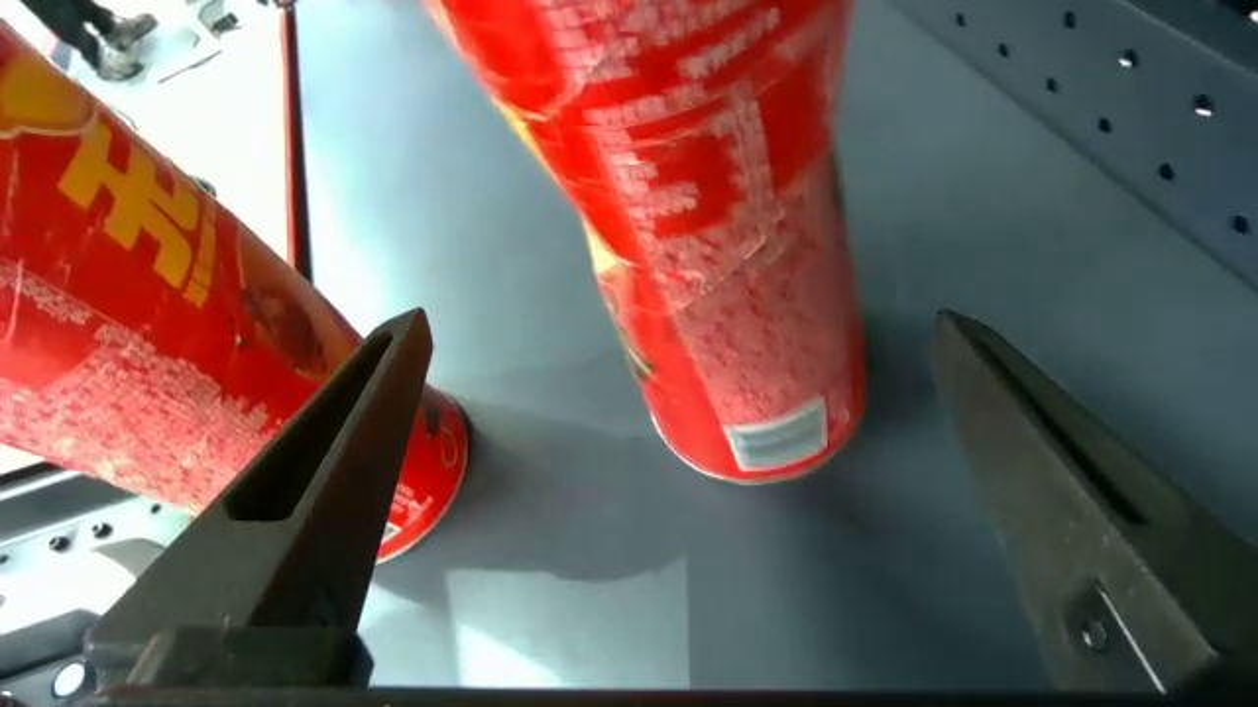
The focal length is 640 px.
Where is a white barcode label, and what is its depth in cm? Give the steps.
Location: (775, 442)
Edge pixels: (734, 453), (826, 424)
Size in pixels = √((826 - 734)² + (453 - 424)²) = 96 px
True size ≈ 2.4 cm
Distance from the camera = focal length × true size / size in pixels = 640 × 2.4 / 96 = 16.0 cm
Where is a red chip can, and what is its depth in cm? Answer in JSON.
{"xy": [171, 344], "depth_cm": 12.2}
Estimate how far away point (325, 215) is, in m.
0.31
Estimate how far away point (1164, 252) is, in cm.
18.8
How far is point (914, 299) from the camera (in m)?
0.20
